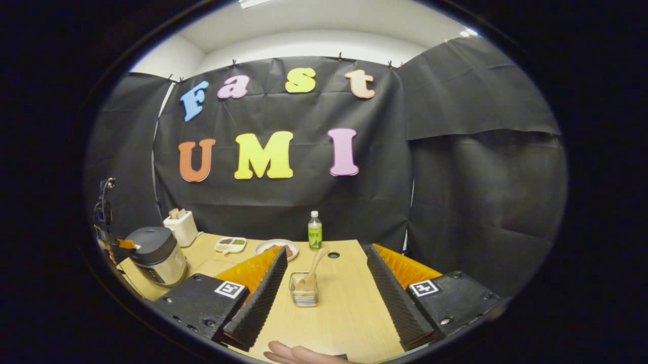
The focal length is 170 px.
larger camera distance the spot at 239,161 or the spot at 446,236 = the spot at 239,161
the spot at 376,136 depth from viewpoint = 0.98 m
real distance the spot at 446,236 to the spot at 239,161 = 1.31 m
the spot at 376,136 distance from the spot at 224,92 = 1.13 m
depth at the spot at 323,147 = 0.97 m
